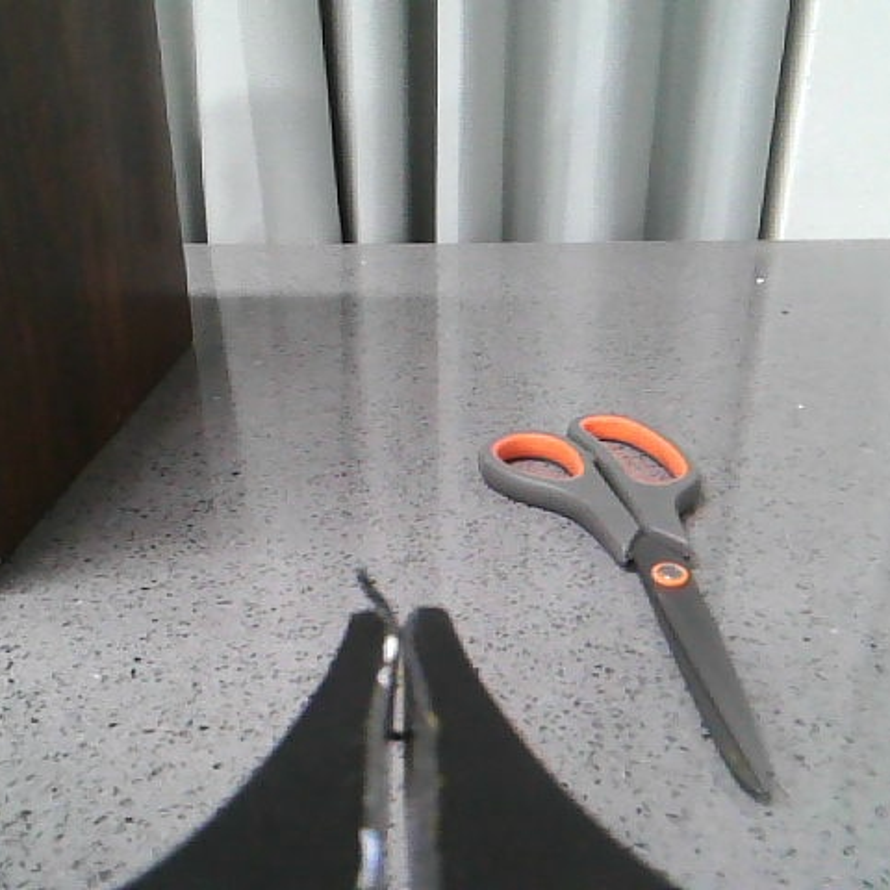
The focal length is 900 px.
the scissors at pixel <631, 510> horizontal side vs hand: right
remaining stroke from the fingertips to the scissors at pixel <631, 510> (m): 0.186
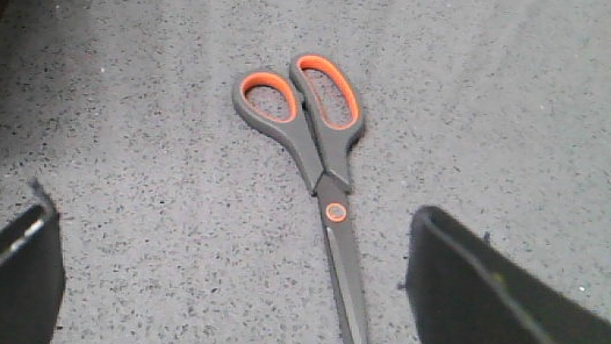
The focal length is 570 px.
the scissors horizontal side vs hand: right
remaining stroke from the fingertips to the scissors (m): 0.201
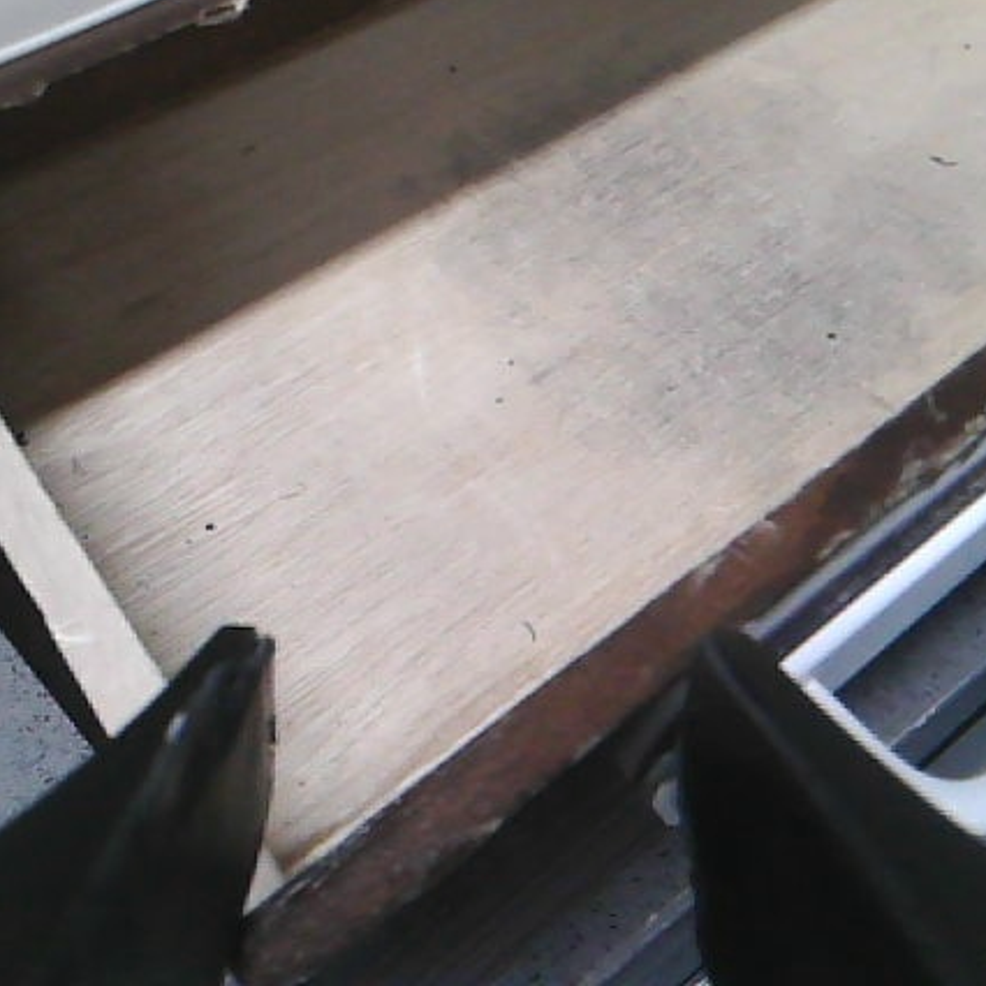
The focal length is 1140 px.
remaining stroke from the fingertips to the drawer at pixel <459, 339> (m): 0.151
